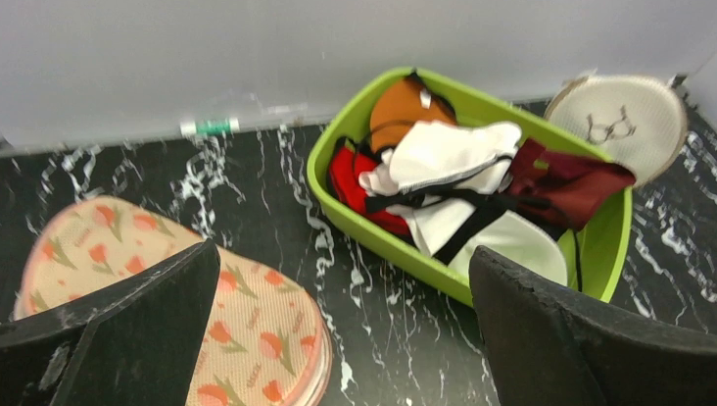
Checking pixel (267,301) against pixel (66,311), the one with less depth is pixel (66,311).
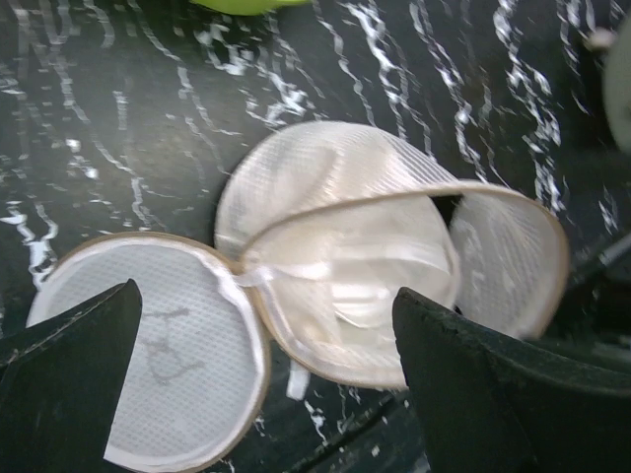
Checking pixel (262,414) against pixel (542,44), the one with less depth is pixel (262,414).
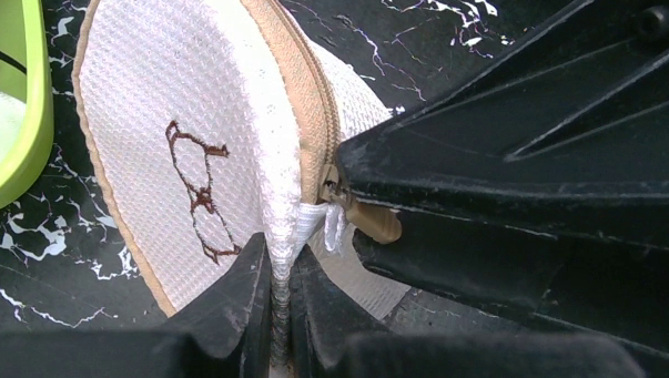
Checking pixel (351,194) against pixel (658,216), the one with less depth is pixel (658,216).
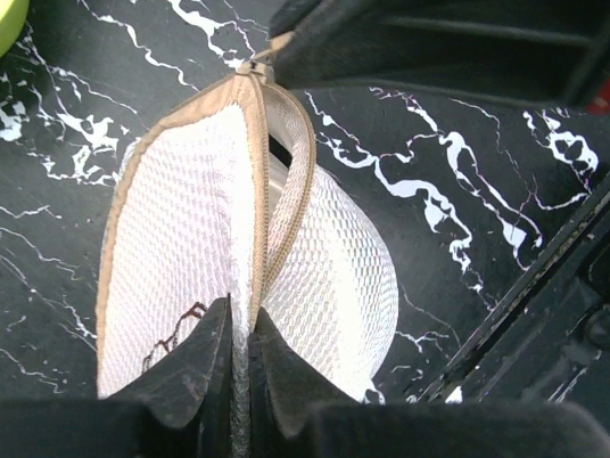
Checking pixel (59,286) against pixel (345,19), the one with less depth is pixel (345,19).
